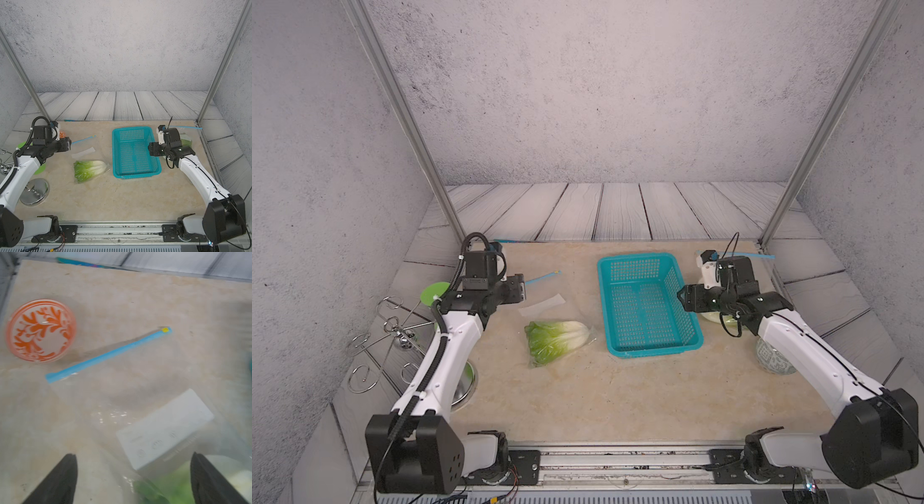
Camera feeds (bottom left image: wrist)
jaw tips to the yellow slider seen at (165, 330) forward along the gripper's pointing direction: 296 mm
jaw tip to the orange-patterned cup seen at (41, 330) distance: 310 mm
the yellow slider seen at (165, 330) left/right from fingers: right by 77 mm
